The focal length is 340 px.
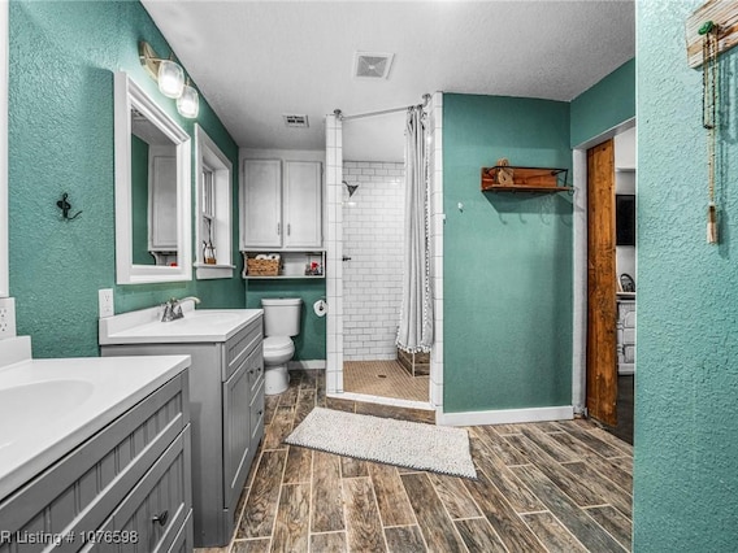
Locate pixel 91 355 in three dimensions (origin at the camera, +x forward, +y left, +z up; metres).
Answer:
(1.22, 1.06, -0.30)

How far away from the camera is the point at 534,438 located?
2329 millimetres

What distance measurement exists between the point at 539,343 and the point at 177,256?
2578mm

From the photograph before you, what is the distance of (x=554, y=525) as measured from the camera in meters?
1.52

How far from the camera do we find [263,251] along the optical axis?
3574 millimetres

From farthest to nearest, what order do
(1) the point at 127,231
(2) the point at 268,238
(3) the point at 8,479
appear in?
1. (2) the point at 268,238
2. (1) the point at 127,231
3. (3) the point at 8,479

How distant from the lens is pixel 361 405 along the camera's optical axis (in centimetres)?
272

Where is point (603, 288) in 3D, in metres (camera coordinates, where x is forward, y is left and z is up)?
(2.53, -1.68, -0.09)

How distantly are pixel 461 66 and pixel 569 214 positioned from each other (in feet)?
4.40

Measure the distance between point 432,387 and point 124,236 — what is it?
2.20m

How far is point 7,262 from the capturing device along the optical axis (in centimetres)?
88

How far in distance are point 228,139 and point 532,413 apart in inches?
138

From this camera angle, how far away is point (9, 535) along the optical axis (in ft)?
1.40

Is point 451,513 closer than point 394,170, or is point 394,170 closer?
point 451,513

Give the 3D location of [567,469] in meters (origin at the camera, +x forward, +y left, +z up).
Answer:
(1.95, -1.10, -1.08)

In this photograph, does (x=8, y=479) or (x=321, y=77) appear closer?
(x=8, y=479)

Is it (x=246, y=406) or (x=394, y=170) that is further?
(x=394, y=170)

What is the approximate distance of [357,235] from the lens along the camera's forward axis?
155 inches

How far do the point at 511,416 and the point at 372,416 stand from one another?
1026 millimetres

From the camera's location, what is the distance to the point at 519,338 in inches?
101

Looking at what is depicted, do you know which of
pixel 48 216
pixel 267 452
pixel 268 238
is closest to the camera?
pixel 48 216

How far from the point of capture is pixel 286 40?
6.15 feet

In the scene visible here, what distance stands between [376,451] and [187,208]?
192 cm
